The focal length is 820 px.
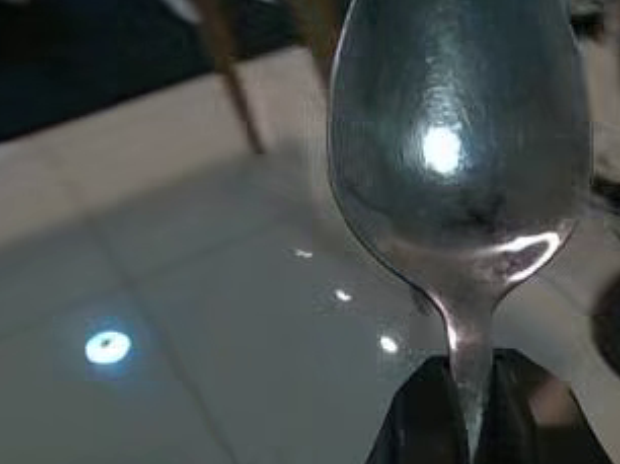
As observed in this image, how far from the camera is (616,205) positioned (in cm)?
133.6

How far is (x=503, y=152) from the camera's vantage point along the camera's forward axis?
0.400 feet

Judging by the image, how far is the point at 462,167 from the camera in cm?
12.2

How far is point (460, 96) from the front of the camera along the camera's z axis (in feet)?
0.394

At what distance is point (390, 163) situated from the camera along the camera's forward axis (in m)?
0.126

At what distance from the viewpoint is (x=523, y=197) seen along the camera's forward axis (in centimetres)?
12.3

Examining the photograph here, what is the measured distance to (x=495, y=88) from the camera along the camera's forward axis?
120mm

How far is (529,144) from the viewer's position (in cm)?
12.4
